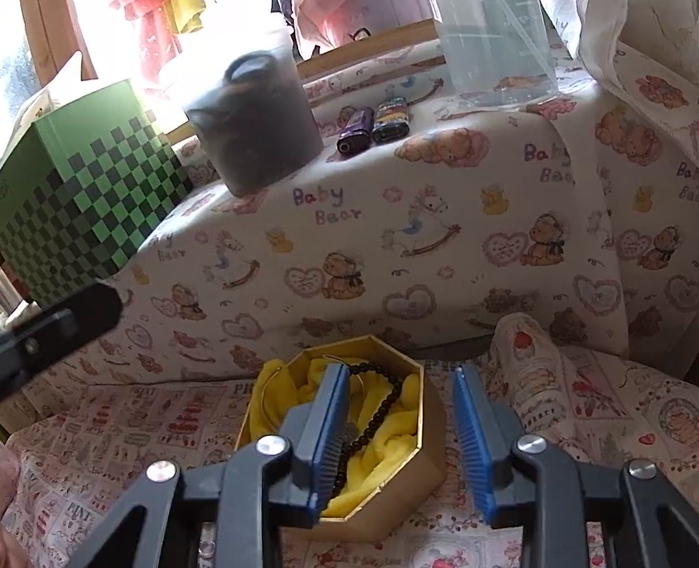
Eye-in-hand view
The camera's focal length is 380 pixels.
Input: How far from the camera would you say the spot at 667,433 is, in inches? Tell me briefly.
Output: Maybe 5.7 inches.
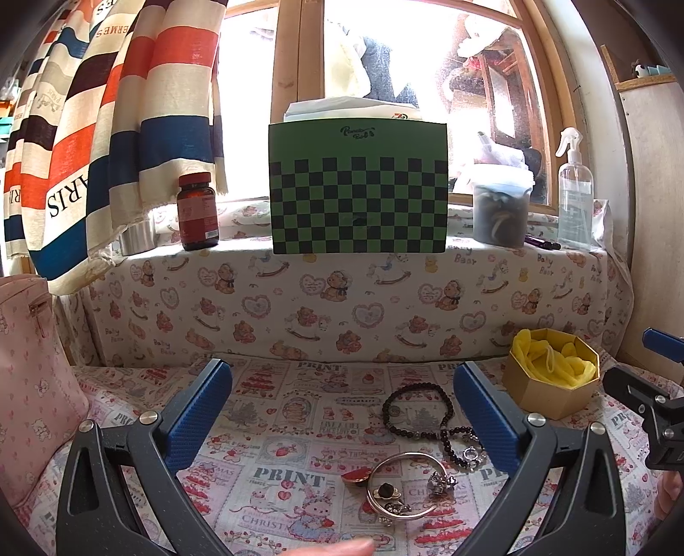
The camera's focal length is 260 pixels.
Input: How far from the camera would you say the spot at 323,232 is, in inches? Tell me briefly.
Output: Maybe 9.7 inches.
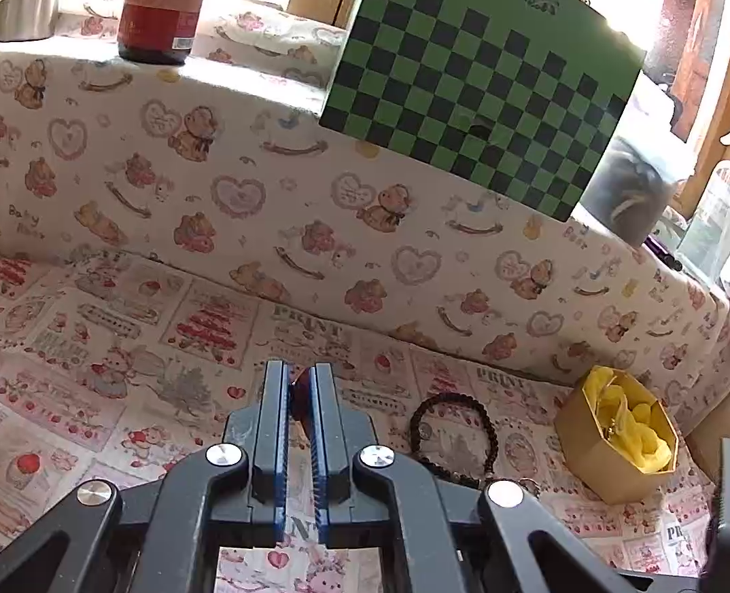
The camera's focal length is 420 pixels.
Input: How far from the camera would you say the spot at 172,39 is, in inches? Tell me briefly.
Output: Maybe 8.4 inches.
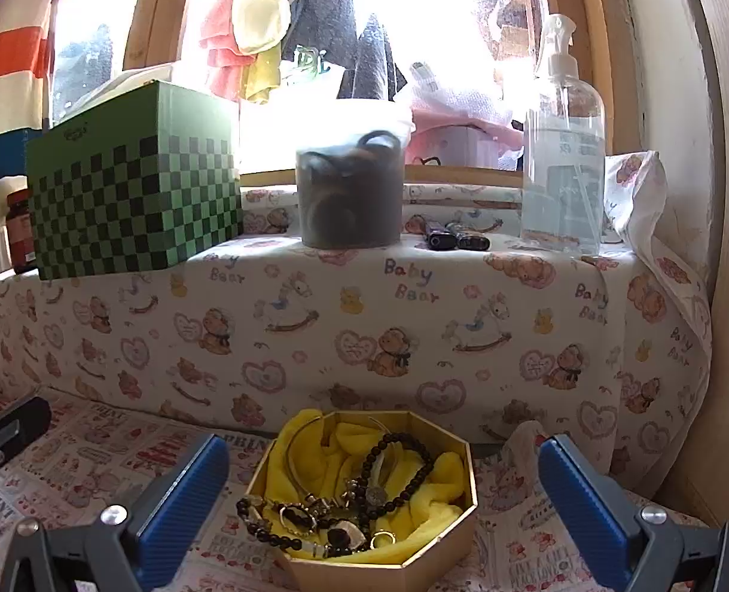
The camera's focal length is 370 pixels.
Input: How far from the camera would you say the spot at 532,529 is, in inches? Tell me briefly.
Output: Maybe 6.4 inches.
